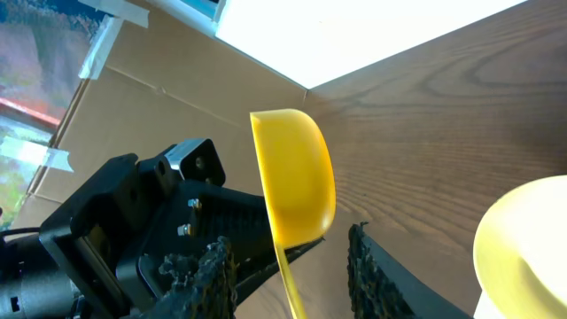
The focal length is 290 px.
> Does the camera see point 250,58 from a shorter distance than point 60,95? Write 1 for yes and 0 for no.
0
> What's the depth of point 16,254 in this frame in inches? Just the number.
5
> What is the depth value of point 362,203 in inches? Just the number.
20
> How far from the camera would you say point 71,161 is in inches? Just the number.
30
> How far back from the lens is point 271,79 in inches? Just the number.
38
> How far off is point 250,58 from point 60,95 in inches? Just the number.
21
> I'm checking: point 282,53 further than 20 inches from the camera? Write 1 for yes and 0 for no.
1
